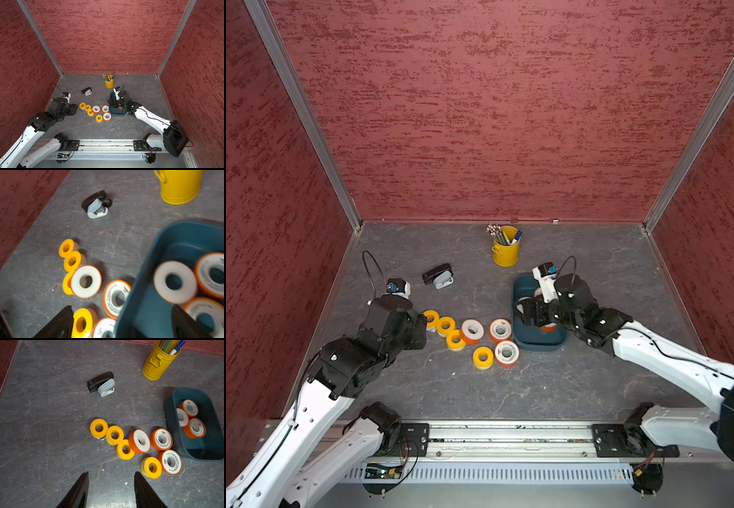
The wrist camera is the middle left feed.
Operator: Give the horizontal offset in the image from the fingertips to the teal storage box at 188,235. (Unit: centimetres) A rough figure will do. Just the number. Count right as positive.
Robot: 13
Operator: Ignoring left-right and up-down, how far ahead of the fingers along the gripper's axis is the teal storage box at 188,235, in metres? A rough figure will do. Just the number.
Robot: 0.15
